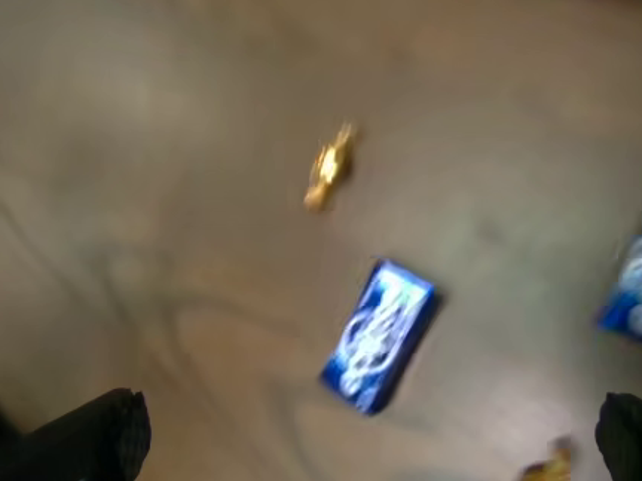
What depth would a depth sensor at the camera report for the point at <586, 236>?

around 22.6 cm

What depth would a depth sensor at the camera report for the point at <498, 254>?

around 24.7 cm

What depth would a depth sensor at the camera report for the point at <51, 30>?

around 47.8 cm

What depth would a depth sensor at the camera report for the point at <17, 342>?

around 45.3 cm

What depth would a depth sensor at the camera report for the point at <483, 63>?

around 26.3 cm

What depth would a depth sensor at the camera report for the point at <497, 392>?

around 24.0 cm

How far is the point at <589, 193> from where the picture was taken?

around 22.7 cm

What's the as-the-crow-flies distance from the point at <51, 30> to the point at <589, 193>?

around 48.4 cm

